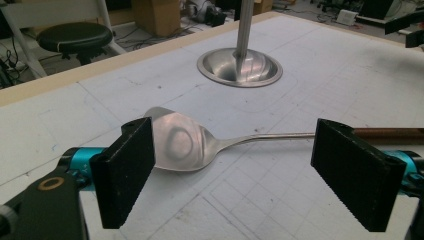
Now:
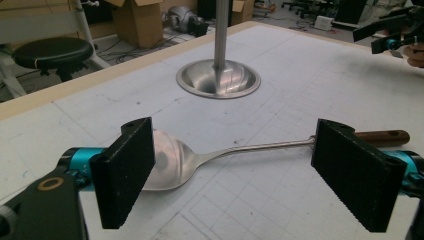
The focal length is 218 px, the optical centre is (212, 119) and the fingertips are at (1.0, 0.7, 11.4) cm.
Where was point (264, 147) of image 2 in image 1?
[285, 136]
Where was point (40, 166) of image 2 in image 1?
[67, 141]
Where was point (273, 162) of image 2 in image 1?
[294, 152]
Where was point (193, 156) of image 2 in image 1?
[214, 141]
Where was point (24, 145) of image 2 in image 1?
[52, 121]
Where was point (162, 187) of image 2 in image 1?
[184, 168]
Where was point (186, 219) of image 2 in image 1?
[207, 201]
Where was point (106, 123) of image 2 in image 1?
[129, 104]
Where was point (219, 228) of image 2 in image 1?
[239, 212]
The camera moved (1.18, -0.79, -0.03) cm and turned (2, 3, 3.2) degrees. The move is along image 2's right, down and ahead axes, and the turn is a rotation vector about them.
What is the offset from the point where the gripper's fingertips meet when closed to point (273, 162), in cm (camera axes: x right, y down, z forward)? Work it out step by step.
Same point in image 1: (294, 152)
Lens distortion: small
Corrected for the turn = (294, 152) rotated by (-2, -3, -3.2) degrees = (284, 155)
Shift in x = 284 − 273 = 11 px
Pixels from centre = 284 − 212 = 72 px
Depth = (focal length × move right − pixels from centre × move ahead) ÷ shift = (218 × 1.18 − 72 × (-0.03)) ÷ 11 = (257.24 − (-2.16)) ÷ 11 = 259.4 ÷ 11 = 23.6 cm
Right of the camera = (x − centre x) × depth ÷ focal length = (273 − 212) × 23.6 ÷ 218 = 6.6 cm
Down from the camera = (y − centre y) × depth ÷ focal length = (162 − 119) × 23.6 ÷ 218 = 4.7 cm
From the fingertips = (right, down, depth) − fingertips = (6.6, 4.7, 23.6) − (1.0, 0.7, 11.4) = (5.6, 4.0, 12.2) cm
Is that point where the fingertips would close? no
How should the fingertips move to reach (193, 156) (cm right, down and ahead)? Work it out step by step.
Same point in image 1: (214, 141)
Lens distortion: small
Corrected for the turn = (214, 141) rotated by (-2, -3, -3.2) degrees = (204, 149)
Shift in x = 204 − 193 = 11 px
Pixels from centre = 204 − 212 = -8 px
Depth = (focal length × move right − pixels from centre × move ahead) ÷ shift = (218 × 1.18 − (-8) × (-0.03)) ÷ 11 = (257.24 − 0.24) ÷ 11 = 257 ÷ 11 = 23.4 cm
Right of the camera = (x − centre x) × depth ÷ focal length = (193 − 212) × 23.4 ÷ 218 = -2.0 cm
Down from the camera = (y − centre y) × depth ÷ focal length = (156 − 119) × 23.4 ÷ 218 = 4.0 cm
From the fingertips = (right, down, depth) − fingertips = (-2.0, 4.0, 23.4) − (1.0, 0.7, 11.4) = (-3.0, 3.3, 12.0) cm
Is that point where the fingertips would close? no
